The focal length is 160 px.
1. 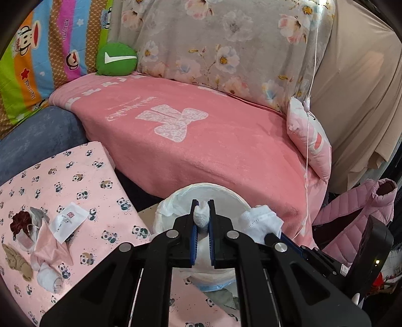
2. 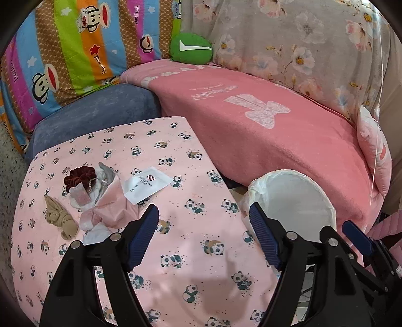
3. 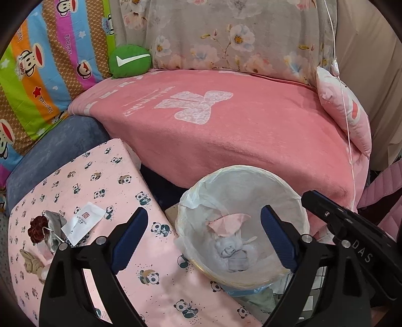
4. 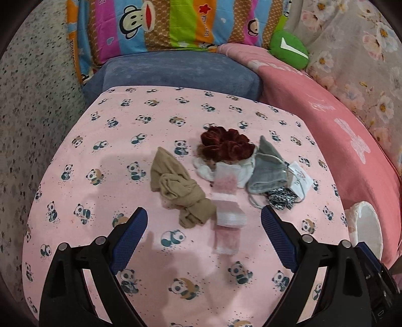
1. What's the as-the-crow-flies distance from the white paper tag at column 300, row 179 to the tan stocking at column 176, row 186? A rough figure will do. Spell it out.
Twenty-two centimetres
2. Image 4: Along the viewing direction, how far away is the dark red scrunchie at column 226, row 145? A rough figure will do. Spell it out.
Twenty-two centimetres
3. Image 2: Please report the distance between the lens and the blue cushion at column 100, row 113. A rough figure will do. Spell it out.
Fifty-six centimetres
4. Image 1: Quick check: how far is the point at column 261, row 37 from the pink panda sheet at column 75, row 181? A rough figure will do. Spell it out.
One hundred five centimetres
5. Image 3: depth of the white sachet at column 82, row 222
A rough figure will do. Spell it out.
Twenty-two centimetres
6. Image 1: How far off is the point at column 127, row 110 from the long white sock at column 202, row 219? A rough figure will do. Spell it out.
Fifty-nine centimetres
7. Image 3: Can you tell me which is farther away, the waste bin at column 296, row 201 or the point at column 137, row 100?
The point at column 137, row 100
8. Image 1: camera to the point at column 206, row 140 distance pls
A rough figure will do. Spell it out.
Fifty-one centimetres
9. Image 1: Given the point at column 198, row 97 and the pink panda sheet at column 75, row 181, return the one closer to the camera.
The pink panda sheet at column 75, row 181
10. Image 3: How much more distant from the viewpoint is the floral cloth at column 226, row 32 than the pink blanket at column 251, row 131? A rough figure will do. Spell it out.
Twenty-five centimetres
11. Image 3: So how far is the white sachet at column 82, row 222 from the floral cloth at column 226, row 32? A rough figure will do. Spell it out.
One hundred three centimetres
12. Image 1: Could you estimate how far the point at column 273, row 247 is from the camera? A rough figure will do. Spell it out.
Six centimetres
